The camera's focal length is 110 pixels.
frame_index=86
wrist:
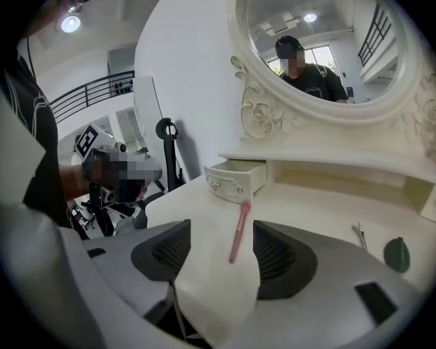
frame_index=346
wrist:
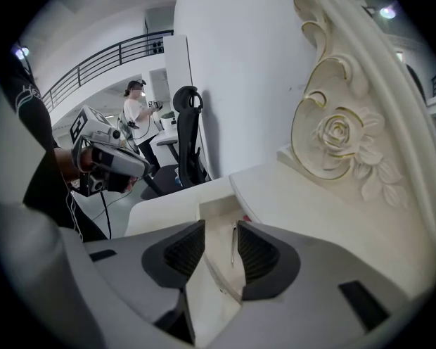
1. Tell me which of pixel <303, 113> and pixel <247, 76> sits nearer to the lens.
Pixel <303, 113>.
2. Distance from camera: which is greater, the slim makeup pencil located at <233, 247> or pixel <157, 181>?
Pixel <157, 181>.
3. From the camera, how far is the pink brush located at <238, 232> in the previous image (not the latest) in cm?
16.9 cm.
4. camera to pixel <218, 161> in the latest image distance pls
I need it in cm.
84.4 cm.
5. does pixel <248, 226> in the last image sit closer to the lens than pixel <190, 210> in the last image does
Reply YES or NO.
YES.
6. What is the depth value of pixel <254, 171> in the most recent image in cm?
21.0 cm.
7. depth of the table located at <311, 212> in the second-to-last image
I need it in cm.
15.0 cm.
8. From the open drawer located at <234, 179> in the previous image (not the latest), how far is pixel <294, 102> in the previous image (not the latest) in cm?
25.4 cm.
